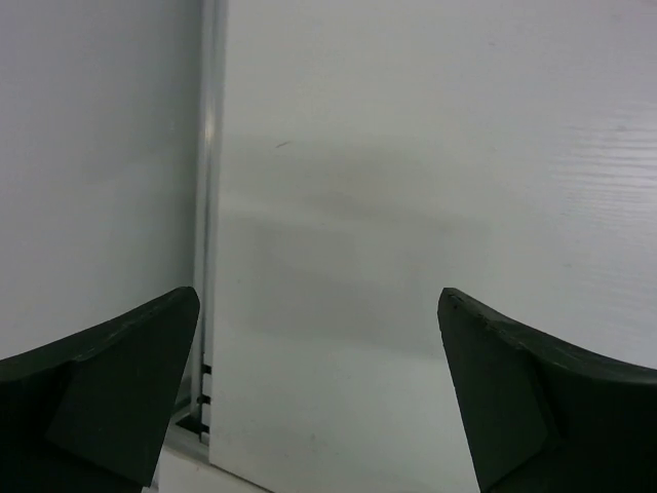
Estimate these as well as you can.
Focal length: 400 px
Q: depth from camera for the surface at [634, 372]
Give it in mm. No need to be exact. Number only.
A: 67
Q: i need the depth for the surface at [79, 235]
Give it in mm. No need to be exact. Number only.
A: 306
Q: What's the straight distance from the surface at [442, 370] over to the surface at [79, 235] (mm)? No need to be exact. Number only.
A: 284
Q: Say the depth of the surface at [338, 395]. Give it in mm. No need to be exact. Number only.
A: 289
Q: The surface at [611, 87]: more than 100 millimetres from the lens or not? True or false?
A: true
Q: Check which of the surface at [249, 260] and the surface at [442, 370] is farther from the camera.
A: surface at [249, 260]
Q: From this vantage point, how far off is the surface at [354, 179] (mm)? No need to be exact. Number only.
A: 260
